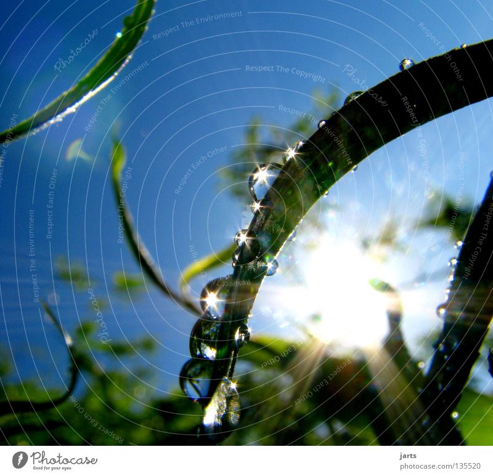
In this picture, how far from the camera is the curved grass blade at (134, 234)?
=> approximately 5.1 cm
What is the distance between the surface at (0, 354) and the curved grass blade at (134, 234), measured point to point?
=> approximately 2.6 cm
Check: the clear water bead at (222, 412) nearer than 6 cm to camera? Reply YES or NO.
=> YES
